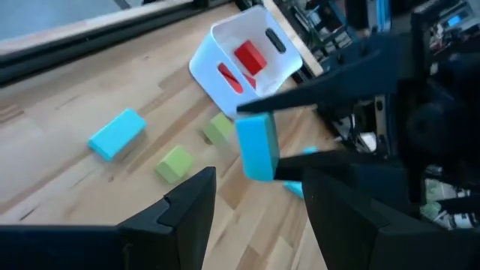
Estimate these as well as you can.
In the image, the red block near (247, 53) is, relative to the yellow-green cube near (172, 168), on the right.
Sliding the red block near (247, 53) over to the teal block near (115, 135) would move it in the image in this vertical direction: down.
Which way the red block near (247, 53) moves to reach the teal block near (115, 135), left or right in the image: left.
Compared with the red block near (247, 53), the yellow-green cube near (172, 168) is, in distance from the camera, closer.
